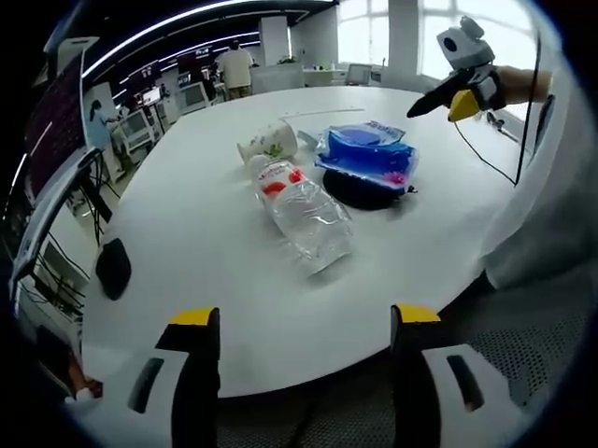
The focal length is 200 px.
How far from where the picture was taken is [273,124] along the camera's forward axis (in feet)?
0.93

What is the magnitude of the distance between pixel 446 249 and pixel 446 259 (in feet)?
0.04

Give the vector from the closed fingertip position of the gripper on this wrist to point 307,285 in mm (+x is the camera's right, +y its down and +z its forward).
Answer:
(5, 8, 49)

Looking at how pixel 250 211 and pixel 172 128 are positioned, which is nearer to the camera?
pixel 250 211

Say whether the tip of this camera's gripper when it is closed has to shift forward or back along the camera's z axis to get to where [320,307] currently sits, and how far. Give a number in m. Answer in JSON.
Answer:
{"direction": "forward", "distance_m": 0.033}

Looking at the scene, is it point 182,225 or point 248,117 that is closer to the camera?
point 182,225

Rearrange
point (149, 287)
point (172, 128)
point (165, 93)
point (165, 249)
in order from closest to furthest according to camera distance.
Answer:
point (149, 287), point (165, 249), point (172, 128), point (165, 93)

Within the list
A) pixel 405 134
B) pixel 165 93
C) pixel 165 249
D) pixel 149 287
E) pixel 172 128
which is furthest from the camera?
pixel 165 93

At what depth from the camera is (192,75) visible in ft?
6.27

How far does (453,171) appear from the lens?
0.983ft

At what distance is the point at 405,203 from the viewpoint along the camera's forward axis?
242mm

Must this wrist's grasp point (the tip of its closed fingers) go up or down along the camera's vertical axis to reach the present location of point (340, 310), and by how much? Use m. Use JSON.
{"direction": "down", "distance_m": 0.025}

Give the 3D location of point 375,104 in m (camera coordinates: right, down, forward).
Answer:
(0.277, -0.468, 0.649)

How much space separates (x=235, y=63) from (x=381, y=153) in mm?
2702

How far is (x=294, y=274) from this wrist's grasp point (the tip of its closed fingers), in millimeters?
57

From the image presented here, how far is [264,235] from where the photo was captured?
8.51 inches

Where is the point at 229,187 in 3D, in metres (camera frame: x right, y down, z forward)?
(-0.118, -0.053, 0.286)

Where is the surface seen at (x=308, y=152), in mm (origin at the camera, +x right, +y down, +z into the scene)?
(6, -125, 343)

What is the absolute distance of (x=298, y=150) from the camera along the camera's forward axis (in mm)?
352

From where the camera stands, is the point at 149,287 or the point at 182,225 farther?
the point at 182,225

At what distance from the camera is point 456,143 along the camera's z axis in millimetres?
409

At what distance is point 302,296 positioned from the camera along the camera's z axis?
0.544ft

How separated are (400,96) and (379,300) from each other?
115.2 cm

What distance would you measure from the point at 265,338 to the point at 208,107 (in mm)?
1119

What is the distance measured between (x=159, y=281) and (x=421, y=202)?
353mm

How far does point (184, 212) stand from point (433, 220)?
0.35 metres

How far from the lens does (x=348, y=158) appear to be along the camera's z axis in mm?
265
